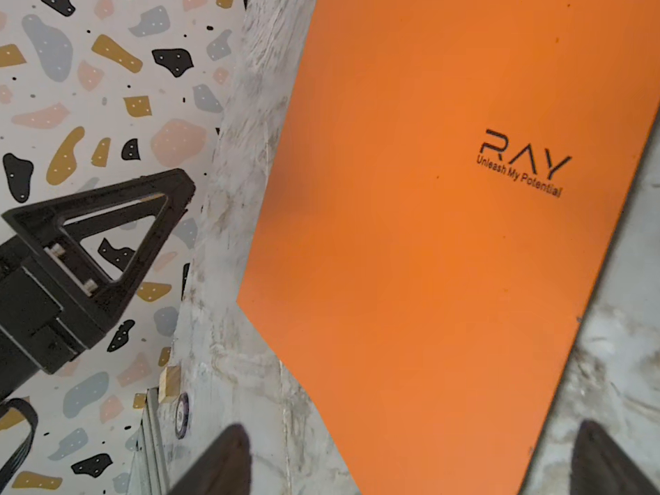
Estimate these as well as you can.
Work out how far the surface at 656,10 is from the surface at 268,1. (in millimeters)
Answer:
403 millimetres
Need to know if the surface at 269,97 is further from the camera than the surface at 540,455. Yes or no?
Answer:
yes
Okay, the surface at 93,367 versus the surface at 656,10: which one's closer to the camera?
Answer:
the surface at 656,10
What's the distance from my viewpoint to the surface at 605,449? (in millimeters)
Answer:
81 millimetres
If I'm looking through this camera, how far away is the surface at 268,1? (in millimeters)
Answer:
451 millimetres
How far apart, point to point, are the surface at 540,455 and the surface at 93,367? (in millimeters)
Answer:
633 millimetres
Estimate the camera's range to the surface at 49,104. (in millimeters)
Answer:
554 millimetres
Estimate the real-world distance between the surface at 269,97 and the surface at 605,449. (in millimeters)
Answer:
386 millimetres
